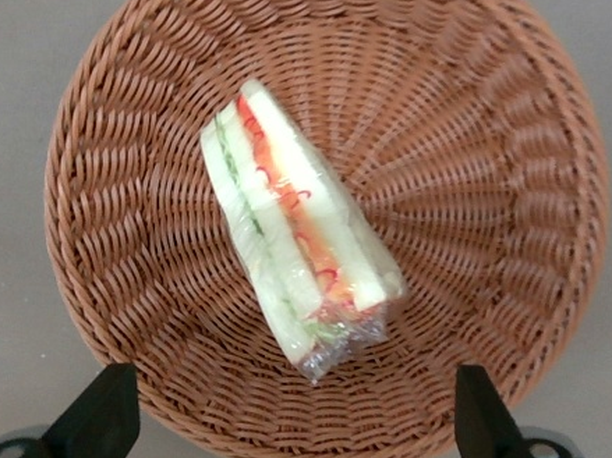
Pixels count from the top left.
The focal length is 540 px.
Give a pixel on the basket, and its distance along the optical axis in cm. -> (x=503, y=110), 30.4 centimeters
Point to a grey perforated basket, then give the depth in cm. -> not found
